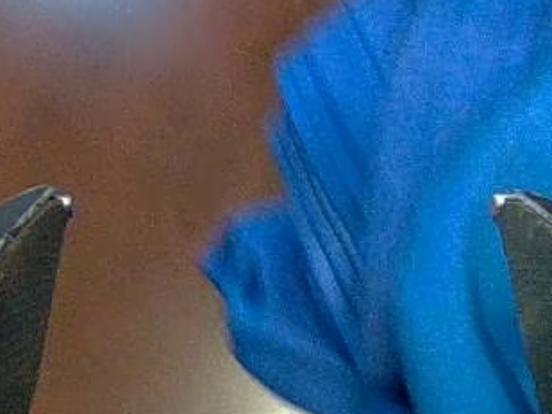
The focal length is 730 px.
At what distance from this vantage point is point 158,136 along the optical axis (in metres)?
0.272

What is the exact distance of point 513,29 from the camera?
188mm

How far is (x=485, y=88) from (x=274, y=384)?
0.100 meters

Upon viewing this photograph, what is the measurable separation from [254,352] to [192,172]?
0.245 ft

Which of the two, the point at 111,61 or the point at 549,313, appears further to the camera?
the point at 111,61

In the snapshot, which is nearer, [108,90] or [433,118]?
[433,118]

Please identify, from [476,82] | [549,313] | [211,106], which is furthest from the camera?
[211,106]

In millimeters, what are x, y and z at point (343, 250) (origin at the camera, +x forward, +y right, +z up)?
(198, 18, -11)

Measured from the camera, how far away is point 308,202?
0.213m

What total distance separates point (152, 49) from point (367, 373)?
0.167m

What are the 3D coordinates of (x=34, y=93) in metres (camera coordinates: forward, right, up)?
(0.309, -0.105, 0.049)

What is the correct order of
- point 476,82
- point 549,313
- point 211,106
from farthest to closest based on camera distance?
point 211,106 > point 476,82 > point 549,313

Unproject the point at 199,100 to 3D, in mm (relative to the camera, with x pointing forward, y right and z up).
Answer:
(270, -29, 40)

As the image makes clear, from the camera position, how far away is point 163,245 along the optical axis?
10.04 inches

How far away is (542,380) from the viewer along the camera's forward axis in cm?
10.4

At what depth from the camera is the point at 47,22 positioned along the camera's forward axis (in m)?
0.322

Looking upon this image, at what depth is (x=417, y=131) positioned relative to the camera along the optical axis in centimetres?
18.6

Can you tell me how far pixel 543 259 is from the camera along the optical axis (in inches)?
4.02

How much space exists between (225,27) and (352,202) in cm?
11.1

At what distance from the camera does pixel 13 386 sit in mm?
85

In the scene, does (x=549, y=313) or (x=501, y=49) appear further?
(x=501, y=49)

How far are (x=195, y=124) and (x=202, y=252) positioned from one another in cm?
5.0

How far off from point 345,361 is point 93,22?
0.637ft
